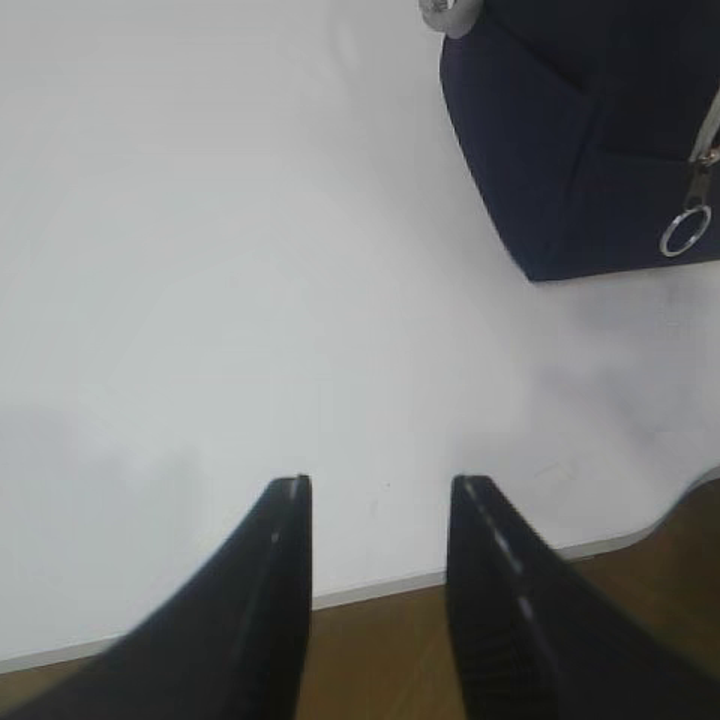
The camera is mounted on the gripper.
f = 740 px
end effector tip to the bag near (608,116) distance - 26.8 centimetres
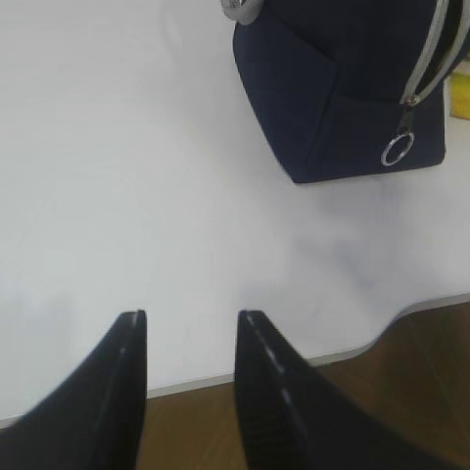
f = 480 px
end effector tip to the bag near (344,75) distance - 27.0 centimetres
